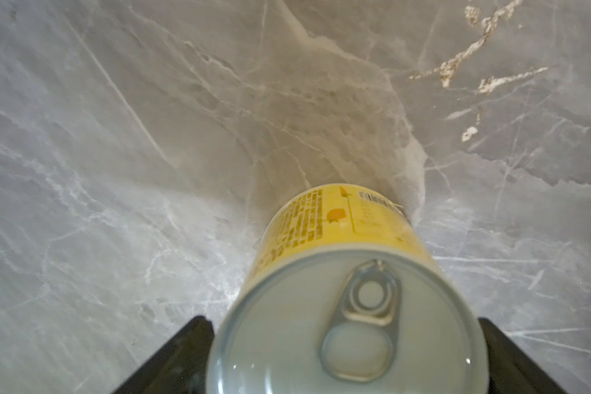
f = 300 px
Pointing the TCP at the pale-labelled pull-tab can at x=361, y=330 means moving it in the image up.
